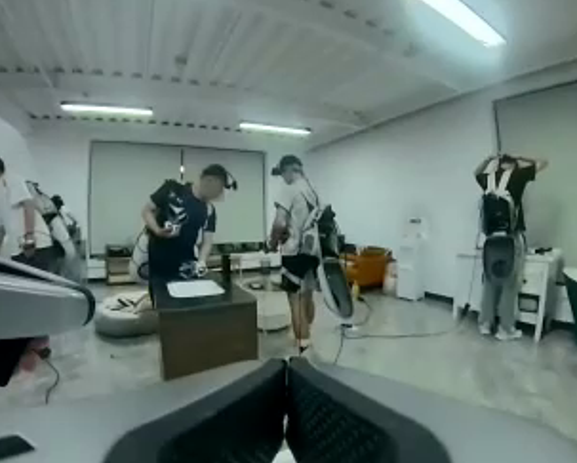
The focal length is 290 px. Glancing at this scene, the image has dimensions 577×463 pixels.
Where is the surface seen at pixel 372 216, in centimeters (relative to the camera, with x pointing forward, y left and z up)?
(484.3, -144.3, 25.9)

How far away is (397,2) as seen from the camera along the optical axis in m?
1.952

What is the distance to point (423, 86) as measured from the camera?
356.6 centimetres

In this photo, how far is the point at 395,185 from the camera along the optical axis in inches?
173.09

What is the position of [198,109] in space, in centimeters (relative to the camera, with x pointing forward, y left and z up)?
(455.2, 152.7, 206.2)

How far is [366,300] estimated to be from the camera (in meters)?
3.927

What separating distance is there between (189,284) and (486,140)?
3654 millimetres

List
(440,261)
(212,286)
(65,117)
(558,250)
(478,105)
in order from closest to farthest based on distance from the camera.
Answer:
(212,286), (558,250), (478,105), (440,261), (65,117)

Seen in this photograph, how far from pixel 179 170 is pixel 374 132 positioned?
12.470 ft

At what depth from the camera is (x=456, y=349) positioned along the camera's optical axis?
2282 millimetres

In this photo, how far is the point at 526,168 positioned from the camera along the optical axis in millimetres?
2238

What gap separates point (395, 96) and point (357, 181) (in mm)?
1693

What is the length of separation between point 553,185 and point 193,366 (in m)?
3.655

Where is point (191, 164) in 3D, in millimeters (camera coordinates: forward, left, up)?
(5486, 1933, 1316)

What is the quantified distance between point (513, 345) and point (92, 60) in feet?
17.264

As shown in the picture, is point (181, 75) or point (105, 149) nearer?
point (181, 75)

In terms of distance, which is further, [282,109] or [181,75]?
[282,109]

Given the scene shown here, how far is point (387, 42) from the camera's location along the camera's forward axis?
7.907ft

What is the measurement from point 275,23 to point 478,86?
97.73 inches

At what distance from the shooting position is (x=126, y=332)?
2.577 metres

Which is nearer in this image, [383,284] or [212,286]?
[212,286]

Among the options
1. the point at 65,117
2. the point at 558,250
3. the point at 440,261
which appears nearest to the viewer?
the point at 558,250

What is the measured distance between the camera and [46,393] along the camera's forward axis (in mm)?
1547
